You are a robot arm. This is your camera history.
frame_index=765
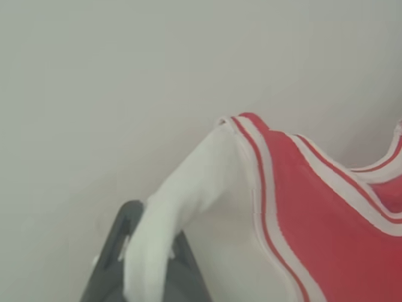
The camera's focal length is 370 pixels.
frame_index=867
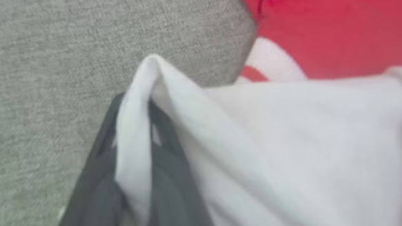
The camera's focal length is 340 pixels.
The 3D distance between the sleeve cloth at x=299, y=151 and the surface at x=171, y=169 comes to 40 mm.
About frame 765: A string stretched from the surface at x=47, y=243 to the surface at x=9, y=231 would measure 31 mm.
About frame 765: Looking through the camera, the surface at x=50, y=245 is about 286 mm away.
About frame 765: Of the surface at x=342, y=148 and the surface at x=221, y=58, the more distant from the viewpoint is the surface at x=342, y=148.
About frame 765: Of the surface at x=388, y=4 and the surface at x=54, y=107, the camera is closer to the surface at x=54, y=107.
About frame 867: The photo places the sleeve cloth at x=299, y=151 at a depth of 98 mm.
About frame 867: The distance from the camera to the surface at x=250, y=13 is 115 mm.
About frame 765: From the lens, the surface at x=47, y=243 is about 285 mm away.
